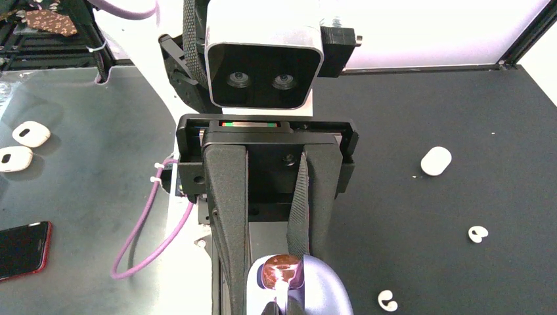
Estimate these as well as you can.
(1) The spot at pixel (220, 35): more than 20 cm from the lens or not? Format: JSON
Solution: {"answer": false}
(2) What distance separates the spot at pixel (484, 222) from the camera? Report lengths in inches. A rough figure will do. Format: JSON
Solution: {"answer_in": 19}
